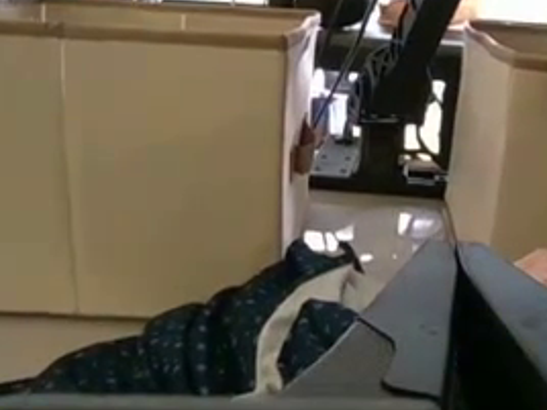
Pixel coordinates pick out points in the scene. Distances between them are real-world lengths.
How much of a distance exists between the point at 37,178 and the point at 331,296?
0.224 metres

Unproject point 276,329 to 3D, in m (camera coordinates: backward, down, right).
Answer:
(-0.367, 0.067, 0.003)

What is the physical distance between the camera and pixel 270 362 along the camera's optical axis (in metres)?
0.355

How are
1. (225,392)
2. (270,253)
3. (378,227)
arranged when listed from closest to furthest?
(225,392) → (270,253) → (378,227)

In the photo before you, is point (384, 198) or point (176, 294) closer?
point (176, 294)

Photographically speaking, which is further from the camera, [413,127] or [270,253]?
[413,127]

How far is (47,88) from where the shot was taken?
451 mm

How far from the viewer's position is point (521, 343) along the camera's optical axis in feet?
0.219

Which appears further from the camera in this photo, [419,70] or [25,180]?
[419,70]

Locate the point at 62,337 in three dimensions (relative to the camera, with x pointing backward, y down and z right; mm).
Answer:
(-495, 91, -143)

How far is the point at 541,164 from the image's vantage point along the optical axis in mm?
425

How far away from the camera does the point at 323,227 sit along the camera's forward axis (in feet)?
2.192

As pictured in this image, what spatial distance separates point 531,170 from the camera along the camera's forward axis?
0.428 metres

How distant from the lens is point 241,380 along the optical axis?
375 mm

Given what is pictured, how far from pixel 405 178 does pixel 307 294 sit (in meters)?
0.403

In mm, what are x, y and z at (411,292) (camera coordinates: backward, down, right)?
(-81, 11, 17)

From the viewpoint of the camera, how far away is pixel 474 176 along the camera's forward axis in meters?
0.530

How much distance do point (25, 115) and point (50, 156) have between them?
0.101 feet

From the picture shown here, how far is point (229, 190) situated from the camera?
0.462m

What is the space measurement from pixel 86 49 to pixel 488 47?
0.933ft

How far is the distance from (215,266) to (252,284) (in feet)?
0.192

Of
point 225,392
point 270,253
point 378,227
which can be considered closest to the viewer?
point 225,392

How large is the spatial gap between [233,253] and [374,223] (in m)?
0.241
